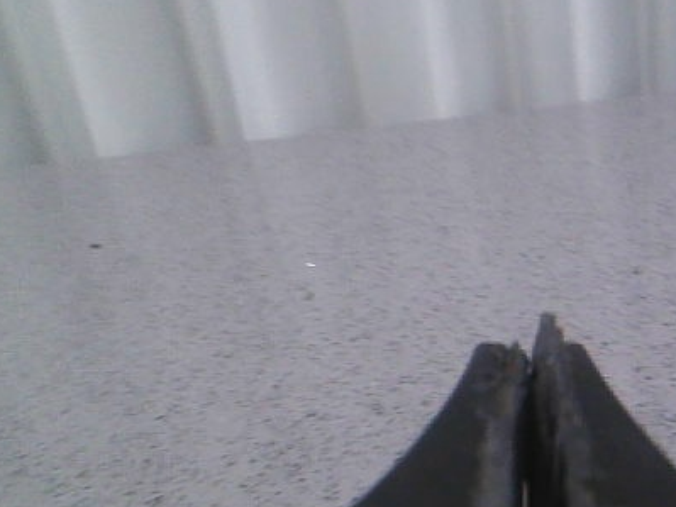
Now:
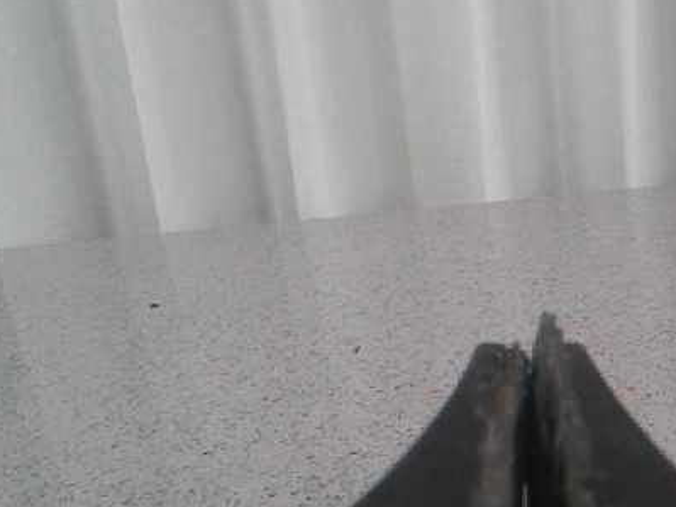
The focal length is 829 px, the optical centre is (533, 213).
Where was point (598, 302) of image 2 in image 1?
[554, 238]
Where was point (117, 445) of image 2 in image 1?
[67, 410]
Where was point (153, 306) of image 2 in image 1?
[93, 246]
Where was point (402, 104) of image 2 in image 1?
[344, 17]
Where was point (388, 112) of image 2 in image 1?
[330, 26]
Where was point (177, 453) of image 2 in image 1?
[129, 419]
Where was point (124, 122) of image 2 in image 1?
[44, 41]
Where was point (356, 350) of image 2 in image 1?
[309, 296]
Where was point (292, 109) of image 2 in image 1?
[225, 24]
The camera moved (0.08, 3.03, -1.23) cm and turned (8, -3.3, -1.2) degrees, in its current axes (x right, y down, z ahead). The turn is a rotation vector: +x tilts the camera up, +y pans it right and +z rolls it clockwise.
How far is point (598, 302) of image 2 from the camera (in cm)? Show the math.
Same point in image 1: (554, 238)
Lens distortion: small
With the camera's turn undone = (554, 238) rotated by (-8, 3.3, 1.2) degrees = (601, 356)
Parallax in y = 356 − 302 = 54 px
Pixels from centre = 356 − 213 = 143 px
Depth = (focal length × move down − pixels from centre × move ahead) / parallax = (829 × 3.03 − 143 × (-1.23)) / 54 = (2511.87 − (-175.89)) / 54 = 2687.76 / 54 = 49.8 cm
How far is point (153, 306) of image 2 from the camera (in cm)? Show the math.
Same point in image 1: (93, 246)
Lens distortion: small
With the camera's turn undone = (93, 246) rotated by (-8, 3.3, 1.2) degrees = (145, 352)
Parallax in y = 352 − 306 = 46 px
Pixels from centre = 352 − 213 = 139 px
Depth = (focal length × move down − pixels from centre × move ahead) / parallax = (829 × 3.03 − 139 × (-1.23)) / 46 = (2511.87 − (-170.97)) / 46 = 2682.84 / 46 = 58.3 cm
